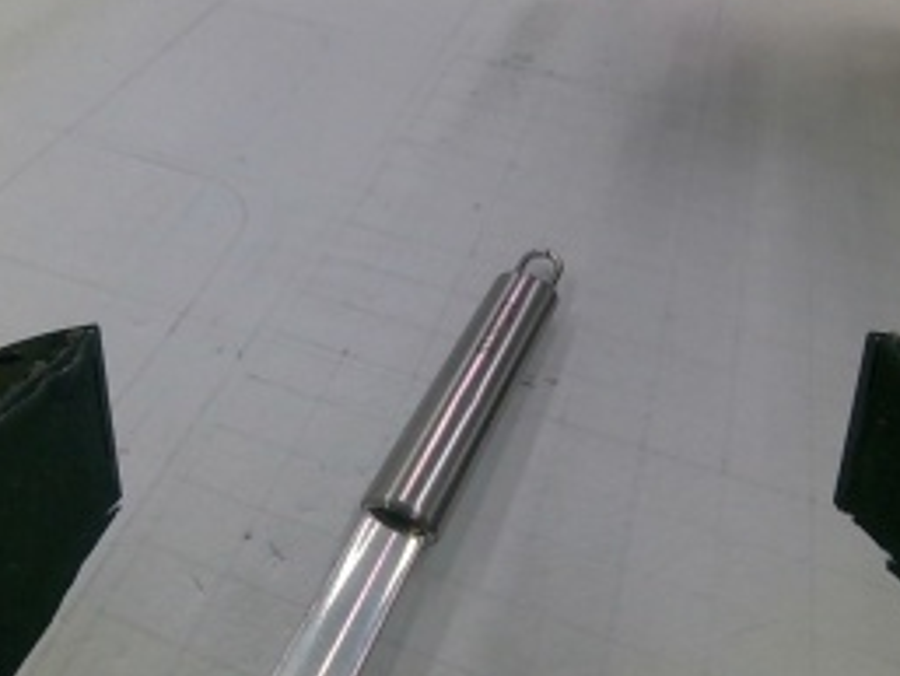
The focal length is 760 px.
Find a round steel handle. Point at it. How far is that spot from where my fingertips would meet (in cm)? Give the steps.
Where the fingertips would meet: at (464, 365), depth ≈ 11.4 cm
Round steel handle: at (464, 397), depth ≈ 22.1 cm
Ahead = object depth − fingertip depth = 22.1 − 11.4 = 10.7 cm
Right of the fingertips ≈ 0.9 cm
Down from the fingertips ≈ 1.6 cm
Distance = √(ahead² + right² + down²) = √(10.7² + 0.9² + 1.6²) = 10.9 cm
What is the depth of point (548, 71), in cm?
37.0
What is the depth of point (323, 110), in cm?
33.8
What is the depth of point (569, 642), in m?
0.185
